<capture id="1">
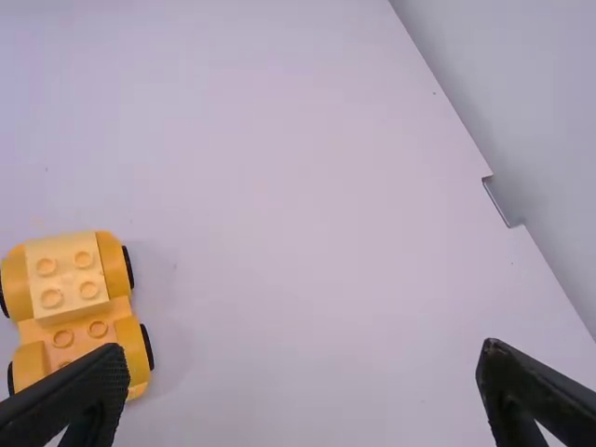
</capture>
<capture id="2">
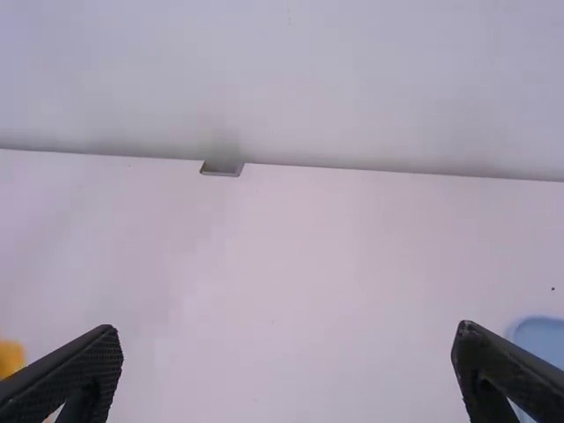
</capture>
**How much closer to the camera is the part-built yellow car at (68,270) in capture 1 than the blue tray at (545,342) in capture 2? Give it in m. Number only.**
0.136

